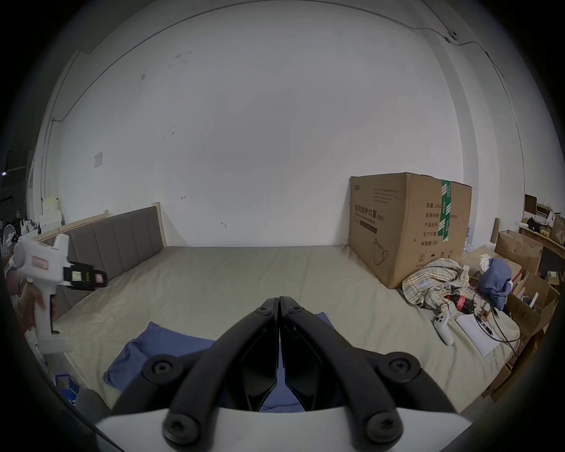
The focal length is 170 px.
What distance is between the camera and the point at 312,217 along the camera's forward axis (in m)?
1.157

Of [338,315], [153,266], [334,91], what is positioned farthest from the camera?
[334,91]

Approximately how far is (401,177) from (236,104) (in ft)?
3.725

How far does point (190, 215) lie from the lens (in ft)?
3.845

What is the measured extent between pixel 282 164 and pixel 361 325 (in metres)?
1.004

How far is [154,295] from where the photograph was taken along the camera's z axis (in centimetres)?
56.3

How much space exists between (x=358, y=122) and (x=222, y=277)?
1.319m

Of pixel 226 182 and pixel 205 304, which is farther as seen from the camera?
pixel 226 182

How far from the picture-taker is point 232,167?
3.561ft

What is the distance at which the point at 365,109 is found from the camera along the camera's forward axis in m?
0.944

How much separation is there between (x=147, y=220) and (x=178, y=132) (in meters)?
0.720

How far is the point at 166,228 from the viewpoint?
1.200m

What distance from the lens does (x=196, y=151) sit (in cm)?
105.6

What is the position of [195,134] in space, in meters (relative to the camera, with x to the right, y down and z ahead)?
(-0.653, -0.688, 1.023)

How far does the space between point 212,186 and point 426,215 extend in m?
1.268

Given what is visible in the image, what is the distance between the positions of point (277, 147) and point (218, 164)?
0.427 m

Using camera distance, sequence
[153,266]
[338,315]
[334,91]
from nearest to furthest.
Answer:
[338,315] < [153,266] < [334,91]

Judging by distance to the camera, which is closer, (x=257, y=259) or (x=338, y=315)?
(x=338, y=315)

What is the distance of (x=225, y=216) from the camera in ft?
3.831

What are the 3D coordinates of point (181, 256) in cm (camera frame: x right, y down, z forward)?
(-70.3, 20.5, 101.1)

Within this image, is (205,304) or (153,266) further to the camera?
(153,266)

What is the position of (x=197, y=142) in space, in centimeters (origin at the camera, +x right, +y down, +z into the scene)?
(-63.2, -62.3, 103.9)

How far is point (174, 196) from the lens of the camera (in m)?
1.138
